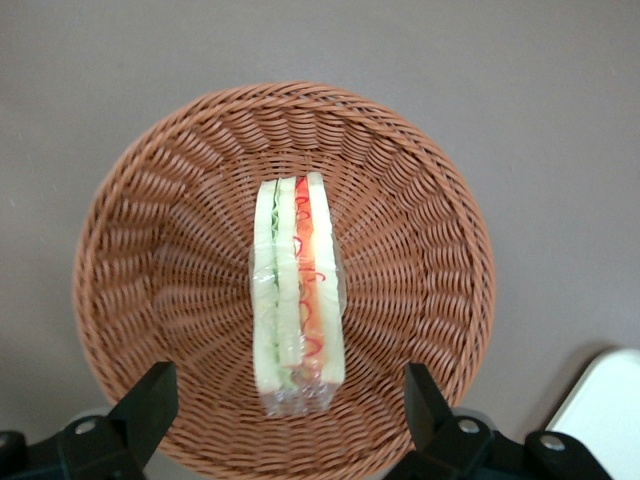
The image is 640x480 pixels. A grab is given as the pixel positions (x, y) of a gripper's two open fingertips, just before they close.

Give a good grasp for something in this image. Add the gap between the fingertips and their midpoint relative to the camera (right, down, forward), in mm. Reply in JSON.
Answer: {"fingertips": [[236, 296], [359, 280]], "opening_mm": 72, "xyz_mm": [-14, 25, 226]}

